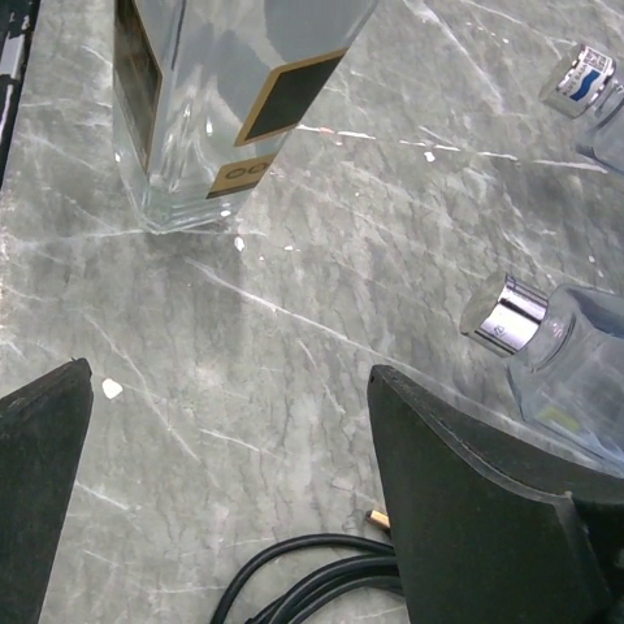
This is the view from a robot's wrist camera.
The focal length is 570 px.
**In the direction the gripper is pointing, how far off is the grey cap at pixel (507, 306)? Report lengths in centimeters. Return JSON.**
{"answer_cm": 7.4}

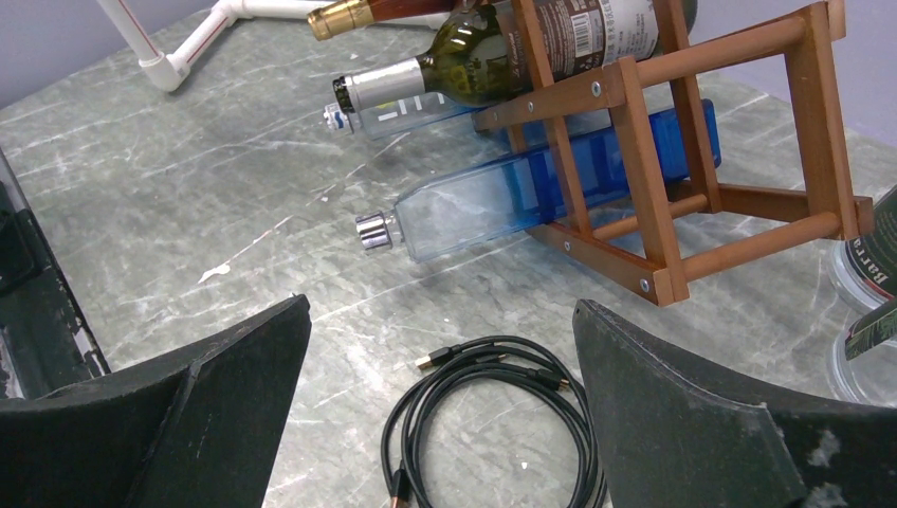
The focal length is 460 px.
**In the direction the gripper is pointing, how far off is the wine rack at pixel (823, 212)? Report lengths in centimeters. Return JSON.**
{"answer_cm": 9.8}

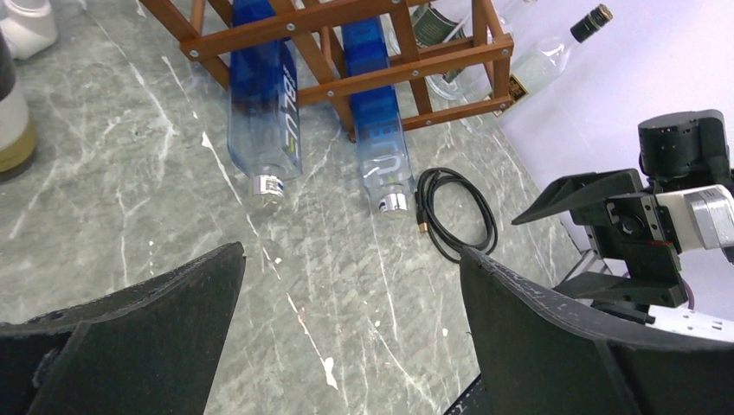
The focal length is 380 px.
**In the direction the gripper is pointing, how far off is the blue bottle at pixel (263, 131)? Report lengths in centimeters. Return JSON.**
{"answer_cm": 20.4}

